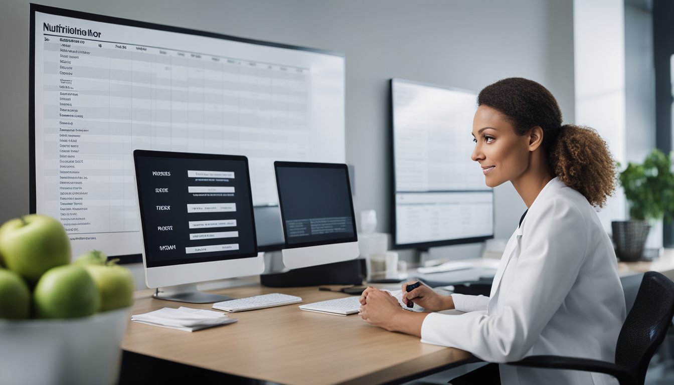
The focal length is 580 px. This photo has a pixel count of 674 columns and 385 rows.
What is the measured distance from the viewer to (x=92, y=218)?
1.97m

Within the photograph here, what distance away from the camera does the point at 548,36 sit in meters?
4.07

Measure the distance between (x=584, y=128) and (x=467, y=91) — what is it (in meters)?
1.85

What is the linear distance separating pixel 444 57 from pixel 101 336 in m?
2.95

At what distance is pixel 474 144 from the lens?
11.6ft

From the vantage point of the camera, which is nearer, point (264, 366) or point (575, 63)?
point (264, 366)

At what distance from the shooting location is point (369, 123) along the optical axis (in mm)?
2984

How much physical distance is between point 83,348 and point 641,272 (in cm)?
300

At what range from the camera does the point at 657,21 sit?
4.48m

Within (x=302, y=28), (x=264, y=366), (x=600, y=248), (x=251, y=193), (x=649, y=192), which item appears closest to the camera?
(x=264, y=366)

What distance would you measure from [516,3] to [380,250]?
6.99ft

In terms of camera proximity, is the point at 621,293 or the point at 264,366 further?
the point at 621,293

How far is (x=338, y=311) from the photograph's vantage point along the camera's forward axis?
1.72 metres

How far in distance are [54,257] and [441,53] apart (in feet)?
9.50

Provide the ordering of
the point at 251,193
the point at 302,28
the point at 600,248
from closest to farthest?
the point at 600,248, the point at 251,193, the point at 302,28

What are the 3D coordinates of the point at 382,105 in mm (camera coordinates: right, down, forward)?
(236, -452, 3037)

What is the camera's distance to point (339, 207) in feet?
7.61

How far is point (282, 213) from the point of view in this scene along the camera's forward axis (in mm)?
2104

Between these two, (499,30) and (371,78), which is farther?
(499,30)

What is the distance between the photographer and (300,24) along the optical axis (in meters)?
2.72

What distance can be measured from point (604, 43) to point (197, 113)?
10.5 feet

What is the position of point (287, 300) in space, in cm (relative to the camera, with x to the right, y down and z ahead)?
(-16, 35, 192)

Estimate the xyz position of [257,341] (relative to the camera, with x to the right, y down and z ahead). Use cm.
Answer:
(-19, 35, 136)
